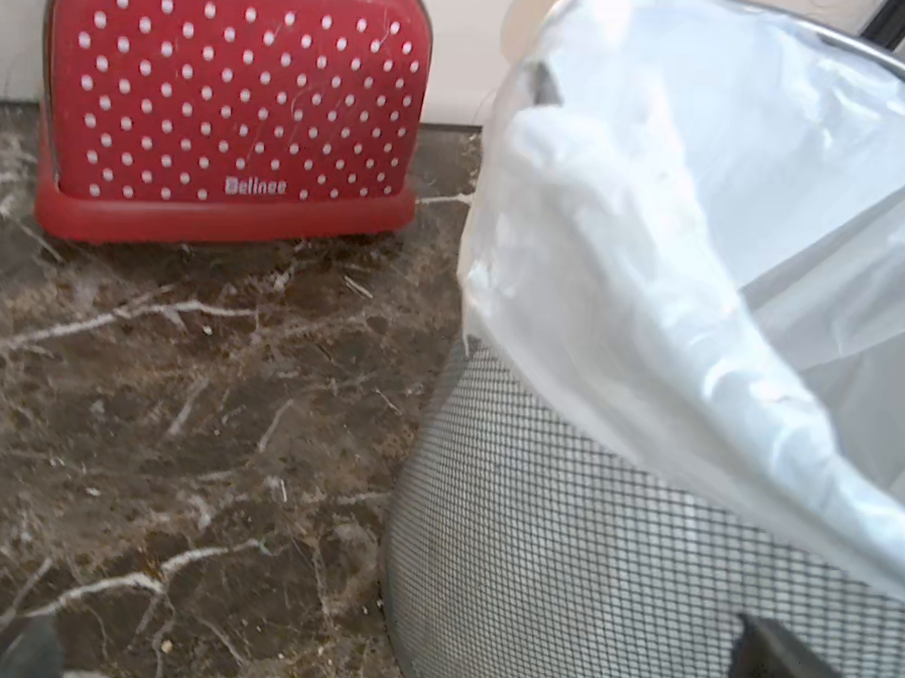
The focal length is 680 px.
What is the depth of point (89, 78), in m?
0.398
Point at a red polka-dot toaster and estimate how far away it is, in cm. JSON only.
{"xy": [238, 42], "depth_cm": 41.2}
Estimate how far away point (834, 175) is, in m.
0.313
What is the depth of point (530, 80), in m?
0.200
